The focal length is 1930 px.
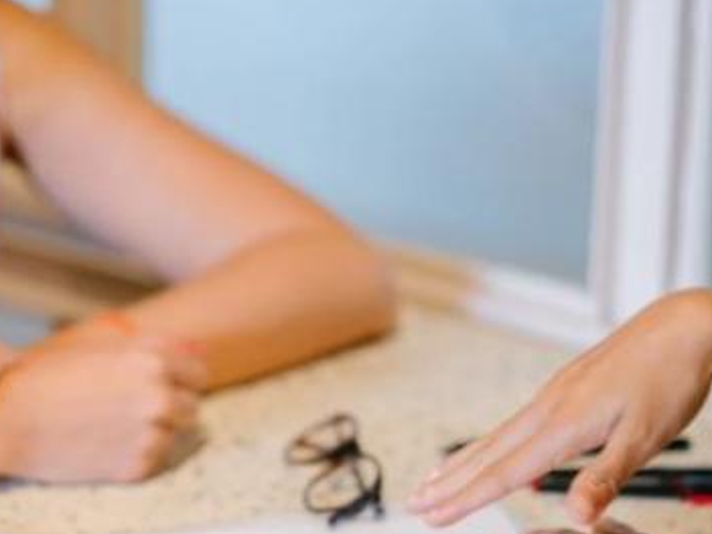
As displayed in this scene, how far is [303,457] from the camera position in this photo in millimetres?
1288

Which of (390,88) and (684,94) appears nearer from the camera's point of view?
(684,94)

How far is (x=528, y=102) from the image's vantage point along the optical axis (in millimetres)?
1628

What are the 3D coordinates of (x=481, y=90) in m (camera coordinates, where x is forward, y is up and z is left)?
(1.66, 0.15, -0.11)

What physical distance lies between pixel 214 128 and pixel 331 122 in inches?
7.2

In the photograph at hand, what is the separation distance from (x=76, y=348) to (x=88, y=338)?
0.03 m

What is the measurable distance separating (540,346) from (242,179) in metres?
0.28

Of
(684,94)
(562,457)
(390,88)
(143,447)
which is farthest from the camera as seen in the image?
(390,88)

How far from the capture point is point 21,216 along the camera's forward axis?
2022 millimetres

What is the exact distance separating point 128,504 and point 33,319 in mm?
708

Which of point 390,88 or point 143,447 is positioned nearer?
point 143,447

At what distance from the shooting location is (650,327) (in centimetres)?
100

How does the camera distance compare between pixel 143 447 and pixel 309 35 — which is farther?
pixel 309 35

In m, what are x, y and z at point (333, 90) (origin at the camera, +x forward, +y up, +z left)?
(1.83, 0.17, 0.02)

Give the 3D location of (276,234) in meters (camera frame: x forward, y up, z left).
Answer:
(1.52, 0.03, 0.06)

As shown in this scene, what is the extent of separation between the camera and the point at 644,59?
4.85ft

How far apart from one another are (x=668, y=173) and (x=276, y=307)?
0.32 meters

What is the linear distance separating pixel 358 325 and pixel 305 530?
1.23ft

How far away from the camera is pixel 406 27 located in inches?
67.8

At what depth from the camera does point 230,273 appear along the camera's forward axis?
1.46 m

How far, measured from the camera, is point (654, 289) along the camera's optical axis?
1.52 meters

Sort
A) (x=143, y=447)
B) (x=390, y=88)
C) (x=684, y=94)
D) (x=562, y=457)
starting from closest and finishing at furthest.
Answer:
(x=562, y=457)
(x=143, y=447)
(x=684, y=94)
(x=390, y=88)

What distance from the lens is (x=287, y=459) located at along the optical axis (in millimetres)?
1286
